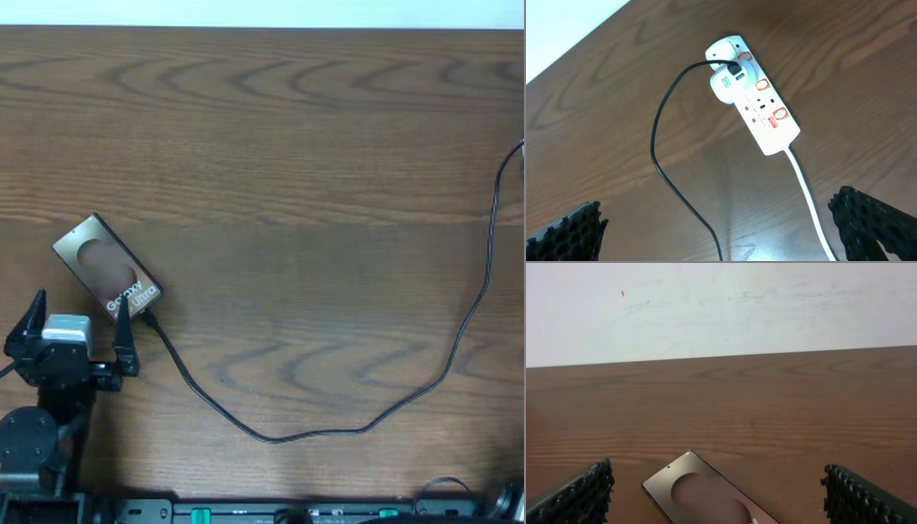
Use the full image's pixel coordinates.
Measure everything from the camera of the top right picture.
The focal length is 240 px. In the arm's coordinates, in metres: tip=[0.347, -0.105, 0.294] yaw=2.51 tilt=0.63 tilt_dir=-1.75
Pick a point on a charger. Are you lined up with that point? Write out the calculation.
Charger: pixel (746, 75)
Going straight down, the gripper lands at: (765, 174)
Offset right in the picture ~ -0.020 m
Offset up in the picture ~ 0.144 m
Picture right, in the arm's axes = (cos(yaw), sin(yaw)) = (cos(2.51), sin(2.51)) = (-0.807, 0.590)
Picture up, in the arm's axes = (-sin(yaw), cos(yaw)) = (-0.590, -0.807)
Move = offset right * picture right + offset up * picture up = -0.020 * (-0.807, 0.590) + 0.144 * (-0.590, -0.807) = (-0.069, -0.128) m
Target = tip + move = (0.347, -0.105) + (-0.069, -0.128) = (0.278, -0.233) m
Distance to move = sqrt((-0.069)**2 + (-0.128)**2) = 0.145 m
Lined up (within 0.02 m)? 0.145 >= 0.02, so no
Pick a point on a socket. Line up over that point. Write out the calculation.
Socket: pixel (757, 97)
Going straight down, the gripper lands at: (765, 174)
Offset right in the picture ~ -0.007 m
Offset up in the picture ~ 0.120 m
Picture right, in the arm's axes = (cos(yaw), sin(yaw)) = (cos(2.51), sin(2.51)) = (-0.807, 0.590)
Picture up, in the arm's axes = (-sin(yaw), cos(yaw)) = (-0.590, -0.807)
Move = offset right * picture right + offset up * picture up = -0.007 * (-0.807, 0.590) + 0.120 * (-0.590, -0.807) = (-0.065, -0.101) m
Target = tip + move = (0.347, -0.105) + (-0.065, -0.101) = (0.282, -0.206) m
Distance to move = sqrt((-0.065)**2 + (-0.101)**2) = 0.120 m
Lined up to begin with (within 0.02 m)? 0.120 >= 0.02, so no
